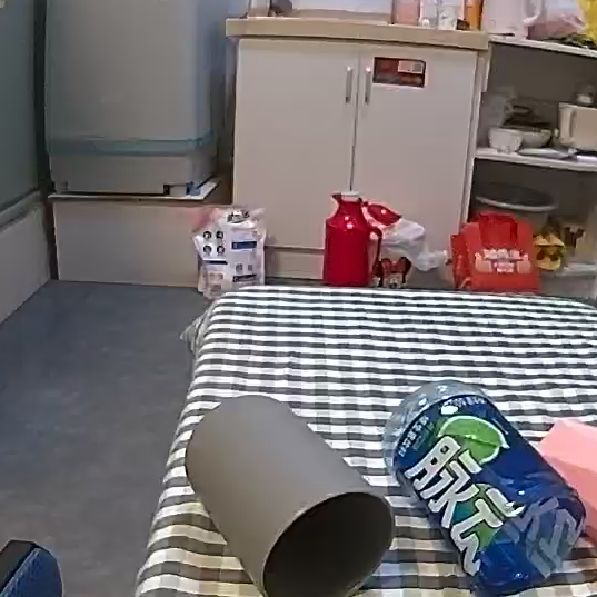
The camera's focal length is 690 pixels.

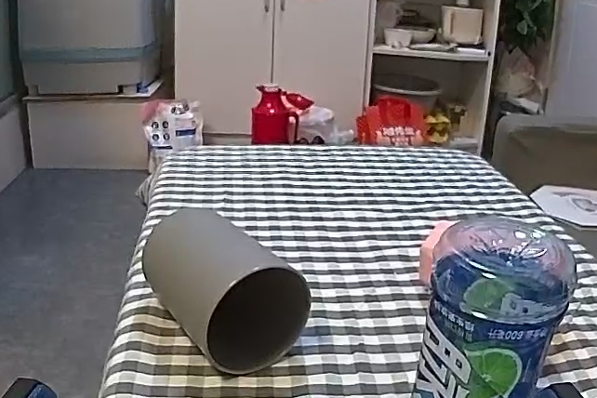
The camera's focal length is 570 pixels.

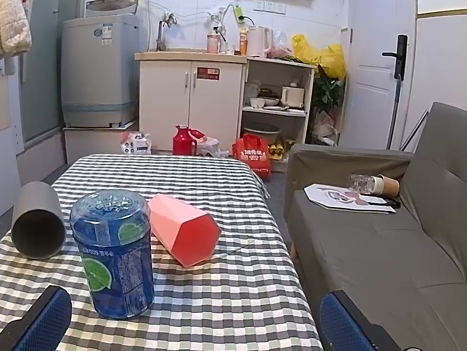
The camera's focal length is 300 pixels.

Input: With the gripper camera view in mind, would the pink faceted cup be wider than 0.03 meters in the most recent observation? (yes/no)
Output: yes
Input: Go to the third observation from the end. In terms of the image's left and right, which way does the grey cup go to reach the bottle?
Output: right
